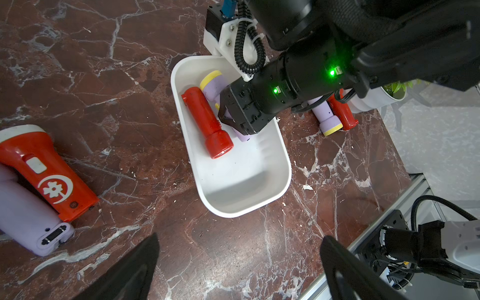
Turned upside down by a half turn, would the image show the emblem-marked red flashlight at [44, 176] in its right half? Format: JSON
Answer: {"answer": "yes"}
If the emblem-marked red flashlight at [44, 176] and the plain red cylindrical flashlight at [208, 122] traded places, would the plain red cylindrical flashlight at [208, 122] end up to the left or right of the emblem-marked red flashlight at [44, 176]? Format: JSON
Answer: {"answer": "left"}
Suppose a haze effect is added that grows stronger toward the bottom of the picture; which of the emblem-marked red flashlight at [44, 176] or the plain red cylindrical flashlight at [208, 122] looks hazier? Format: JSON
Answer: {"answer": "the emblem-marked red flashlight"}
